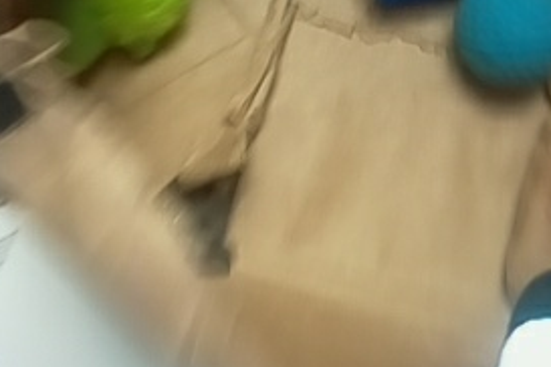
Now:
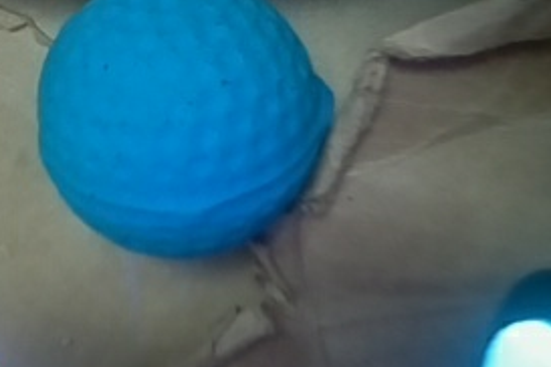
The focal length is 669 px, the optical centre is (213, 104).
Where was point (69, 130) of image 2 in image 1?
[500, 31]
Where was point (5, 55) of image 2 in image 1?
[388, 52]
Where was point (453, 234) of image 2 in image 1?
out of view
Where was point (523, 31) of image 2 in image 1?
out of view
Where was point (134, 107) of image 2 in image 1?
[525, 13]
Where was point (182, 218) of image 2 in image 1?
out of view
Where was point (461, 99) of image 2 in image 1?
out of view
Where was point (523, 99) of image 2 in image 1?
out of view
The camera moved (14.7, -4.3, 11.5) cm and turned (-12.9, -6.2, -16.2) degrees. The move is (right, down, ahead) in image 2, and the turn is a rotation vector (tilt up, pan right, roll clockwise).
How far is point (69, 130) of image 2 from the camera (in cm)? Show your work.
Same point in image 1: (500, 31)
Lens distortion: small
Without the rotation = (500, 31) rotated by (12.9, 6.2, 16.2) degrees = (635, -30)
Disparity in x = 635 - 69 = 566 px
Pixels from centre = 635 - 213 = 422 px
Depth = (focal length * move right - pixels from centre * move ahead) / disparity = (669 * 14.7 - 422 * 11.5) / 566 = (9834.3 - 4853) / 566 = 4981.3 / 566 = 8.8 cm
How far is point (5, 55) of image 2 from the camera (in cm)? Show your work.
Same point in image 1: (388, 52)
Lens distortion: small
Without the rotation = (388, 52) rotated by (12.9, 6.2, 16.2) degrees = (506, -41)
Disparity in x = 506 - 5 = 501 px
Pixels from centre = 506 - 213 = 293 px
Depth = (focal length * move right - pixels from centre * move ahead) / disparity = (669 * 14.7 - 293 * 11.5) / 501 = (9834.3 - 3369.5) / 501 = 6464.8 / 501 = 12.9 cm
